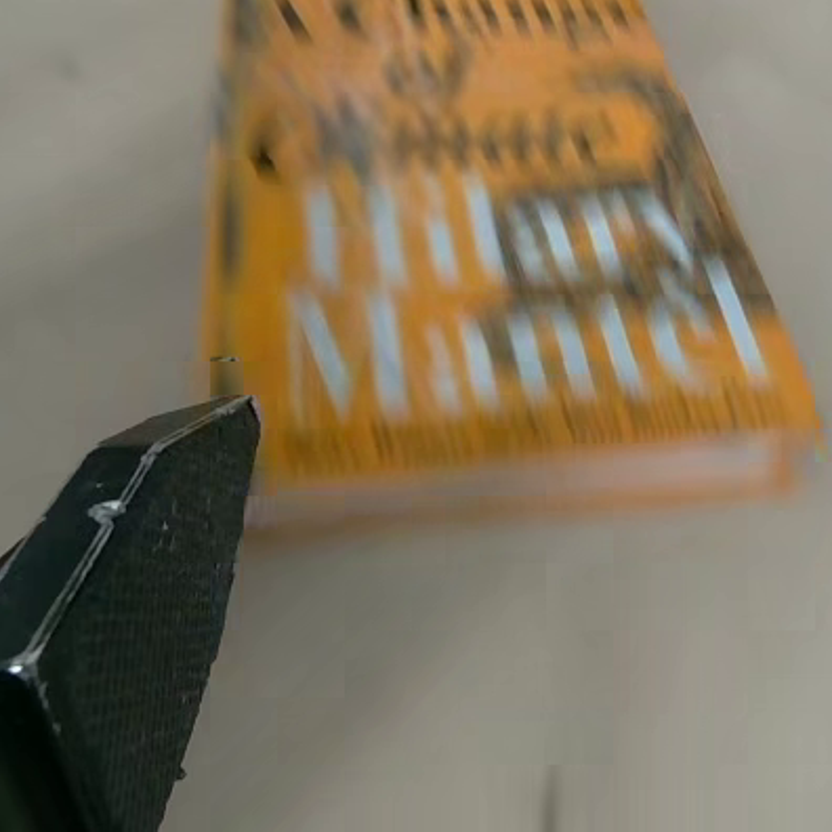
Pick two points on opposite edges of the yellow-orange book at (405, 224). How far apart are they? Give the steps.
Actual size ≈ 15.8 cm
Opposite edges: (211, 236), (727, 206)
Apparent size = √((727 - 211)² + (236 - 206)²) = 517 px
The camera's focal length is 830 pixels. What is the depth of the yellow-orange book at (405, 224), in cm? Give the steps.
Depth = focal length · actual size / apparent size = 830 · 15.8 / 517 = 25.4 cm
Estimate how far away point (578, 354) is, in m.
0.225
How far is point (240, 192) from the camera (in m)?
0.245
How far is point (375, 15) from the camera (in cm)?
29.8
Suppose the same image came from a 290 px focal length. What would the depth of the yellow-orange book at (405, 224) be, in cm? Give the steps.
Depth = focal length · actual size / apparent size = 290 · 15.8 / 517 = 8.9 cm
